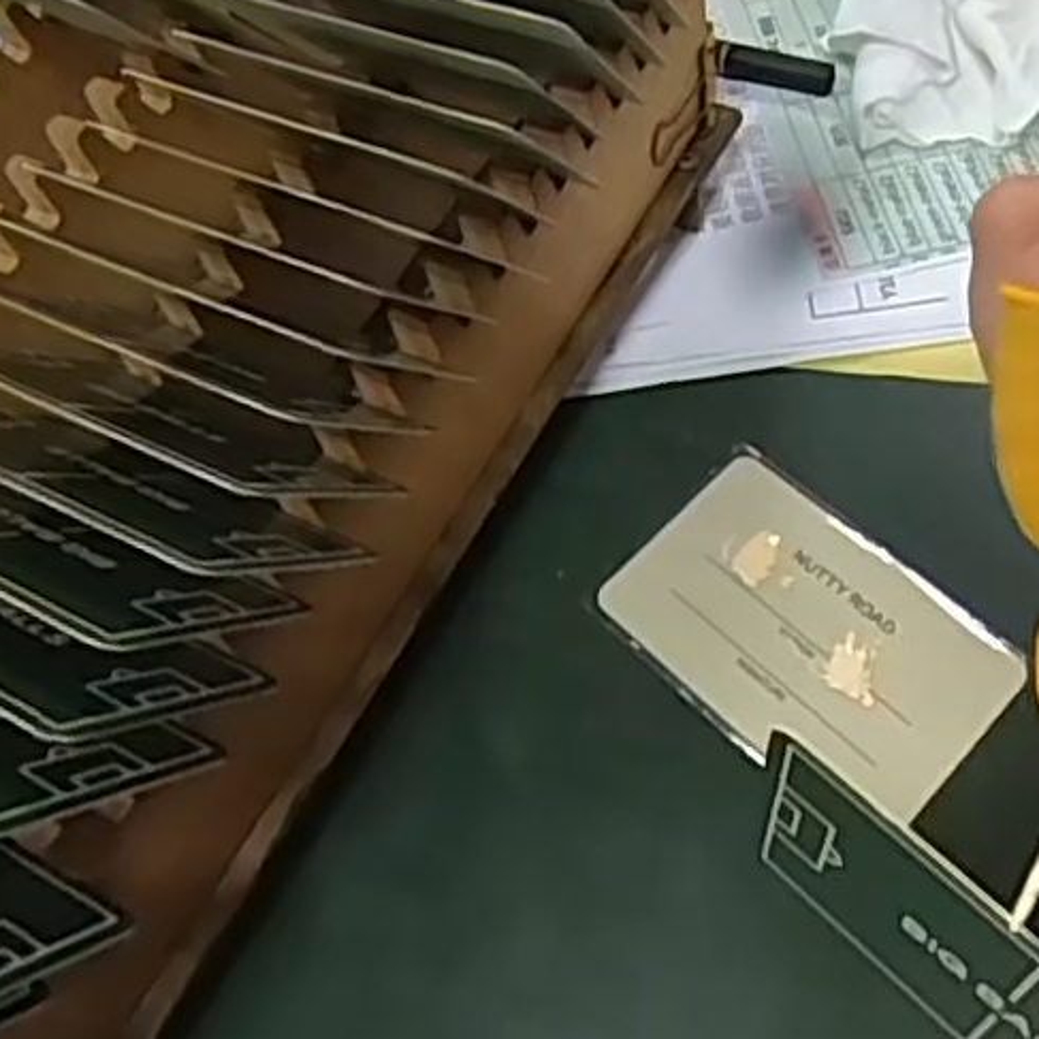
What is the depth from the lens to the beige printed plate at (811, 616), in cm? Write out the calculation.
Edges: (663, 527), (960, 765)
True size across the view ≈ 8.6 cm
Size in pixels = √((960 − 663)² + (765 − 527)²) = 381 px
Focal length ≈ 1240 px
Distance from the camera = focal length × true size / size in pixels = 1240 × 8.6 / 381 = 28.0 cm
